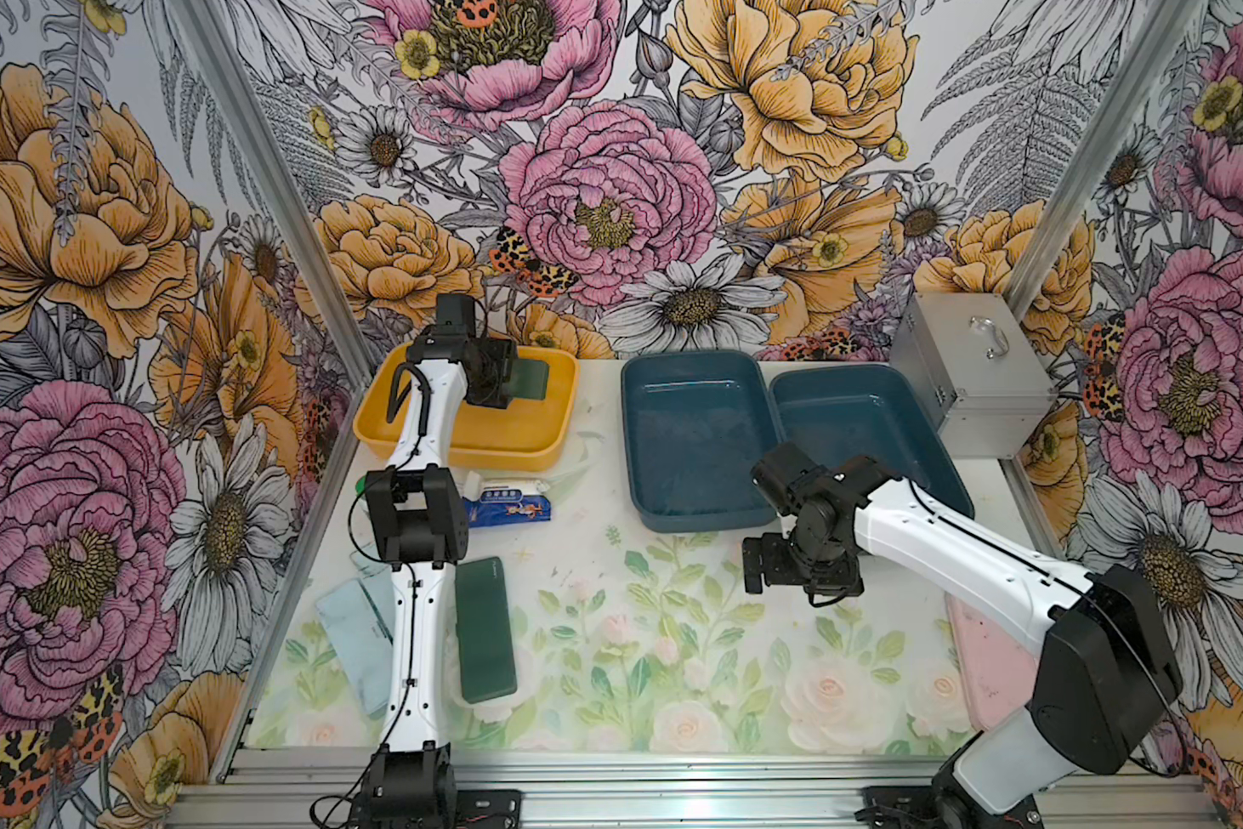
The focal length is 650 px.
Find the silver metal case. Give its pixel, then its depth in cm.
(965, 356), 104.7 cm
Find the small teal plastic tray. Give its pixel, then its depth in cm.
(669, 396), 117.6 cm
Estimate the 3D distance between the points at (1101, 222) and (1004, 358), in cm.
23.1
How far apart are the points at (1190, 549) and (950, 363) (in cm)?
39.3
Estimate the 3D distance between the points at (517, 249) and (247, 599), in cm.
66.3
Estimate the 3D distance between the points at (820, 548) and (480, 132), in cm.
73.6
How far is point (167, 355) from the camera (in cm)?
76.1
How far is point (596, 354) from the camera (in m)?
1.263
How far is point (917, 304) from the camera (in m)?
1.134
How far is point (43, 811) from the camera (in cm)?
60.7
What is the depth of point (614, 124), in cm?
92.4
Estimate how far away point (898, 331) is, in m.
1.211
